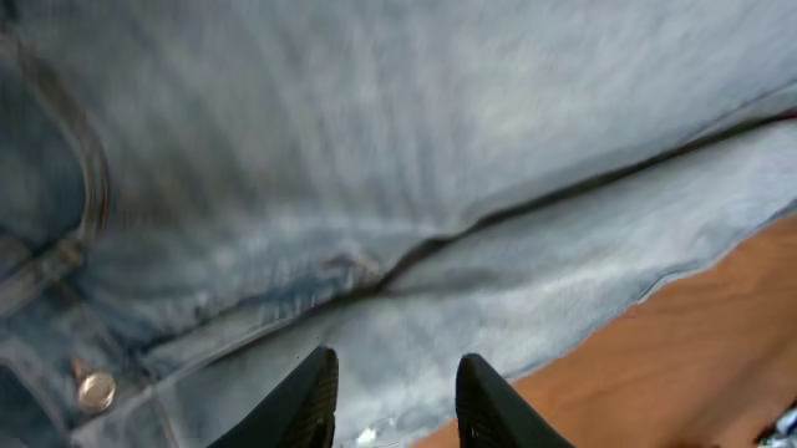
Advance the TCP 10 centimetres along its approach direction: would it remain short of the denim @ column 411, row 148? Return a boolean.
true
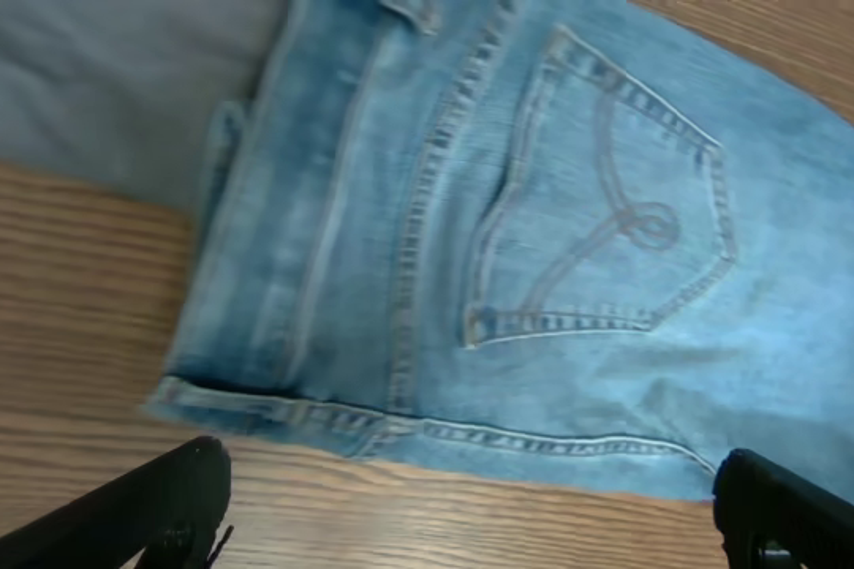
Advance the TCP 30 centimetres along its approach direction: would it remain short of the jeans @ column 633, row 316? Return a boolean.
false
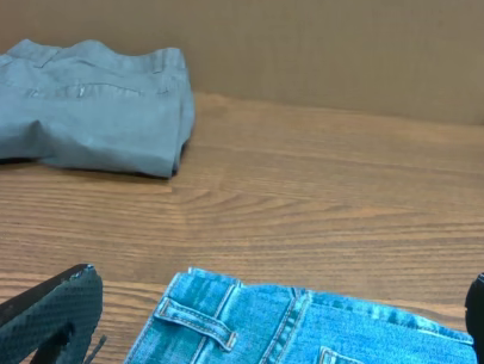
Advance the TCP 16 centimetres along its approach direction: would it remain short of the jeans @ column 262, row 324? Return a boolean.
false
